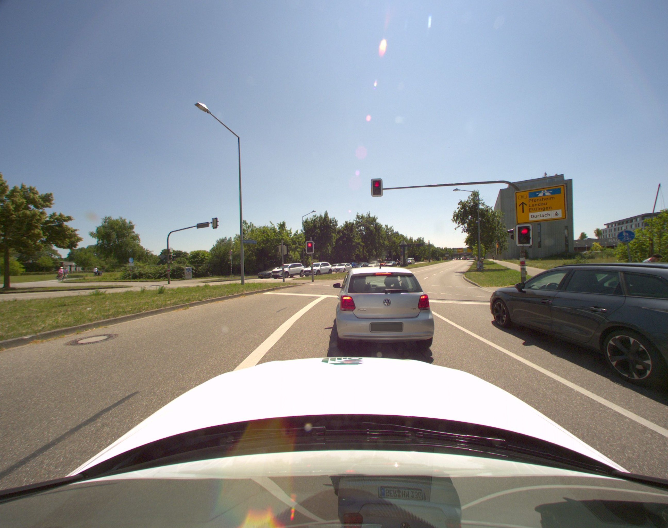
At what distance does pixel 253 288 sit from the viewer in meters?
13.6

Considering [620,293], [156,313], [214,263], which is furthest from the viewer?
[214,263]

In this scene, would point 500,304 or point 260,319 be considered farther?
point 260,319

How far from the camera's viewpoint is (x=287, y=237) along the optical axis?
35317 millimetres

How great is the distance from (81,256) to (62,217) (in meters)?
78.1

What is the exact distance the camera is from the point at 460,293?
12.1m

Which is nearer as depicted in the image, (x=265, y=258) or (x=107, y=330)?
(x=107, y=330)

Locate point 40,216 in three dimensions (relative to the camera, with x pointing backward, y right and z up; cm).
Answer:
(-2224, -2652, 401)

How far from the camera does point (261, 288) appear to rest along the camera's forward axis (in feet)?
45.4

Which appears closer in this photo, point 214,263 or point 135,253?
point 214,263

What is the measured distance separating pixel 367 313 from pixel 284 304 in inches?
237

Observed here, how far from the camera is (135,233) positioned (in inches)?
2012

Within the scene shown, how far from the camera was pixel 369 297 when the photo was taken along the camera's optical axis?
4043mm

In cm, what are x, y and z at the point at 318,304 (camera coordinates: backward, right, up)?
(-932, -76, -154)

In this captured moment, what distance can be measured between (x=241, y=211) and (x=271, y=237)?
22186 mm

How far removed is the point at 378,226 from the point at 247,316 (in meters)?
56.0

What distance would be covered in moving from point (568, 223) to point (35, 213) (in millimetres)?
107946

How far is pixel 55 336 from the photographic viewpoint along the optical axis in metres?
5.50

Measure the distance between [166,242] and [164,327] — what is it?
78.2 feet

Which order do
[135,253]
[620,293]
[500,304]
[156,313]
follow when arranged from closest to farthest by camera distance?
[620,293]
[500,304]
[156,313]
[135,253]

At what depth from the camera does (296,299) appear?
10.6m

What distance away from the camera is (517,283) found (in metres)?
5.00

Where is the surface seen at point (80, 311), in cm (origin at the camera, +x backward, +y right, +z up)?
(-761, -786, -147)
